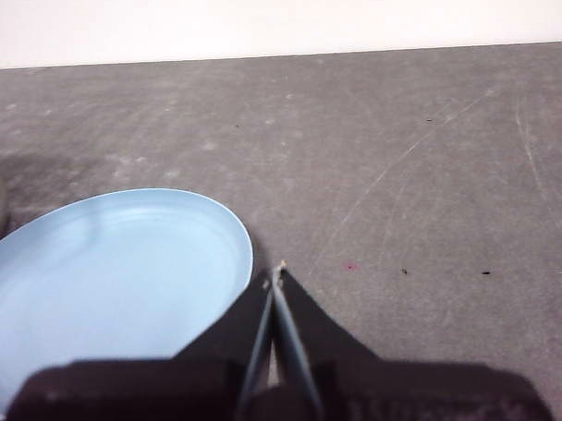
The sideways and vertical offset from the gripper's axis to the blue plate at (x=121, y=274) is 11.1 cm to the left and 9.1 cm down.
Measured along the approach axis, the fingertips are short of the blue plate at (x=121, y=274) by 15.1 cm.
